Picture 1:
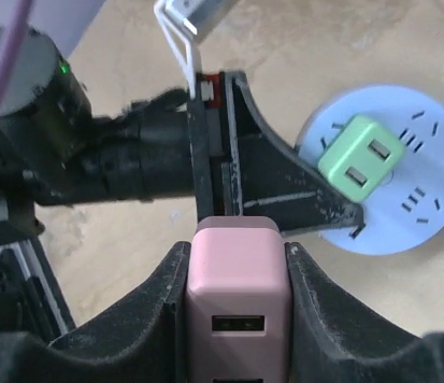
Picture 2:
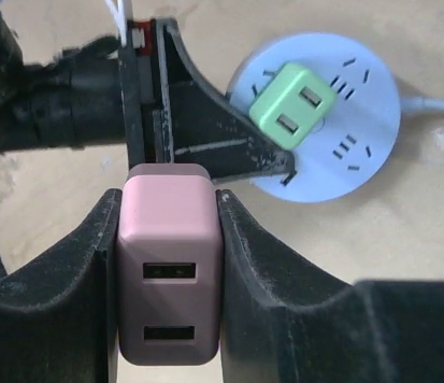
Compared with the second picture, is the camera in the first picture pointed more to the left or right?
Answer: left
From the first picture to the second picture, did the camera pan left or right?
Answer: right
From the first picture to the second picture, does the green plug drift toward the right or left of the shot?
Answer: left
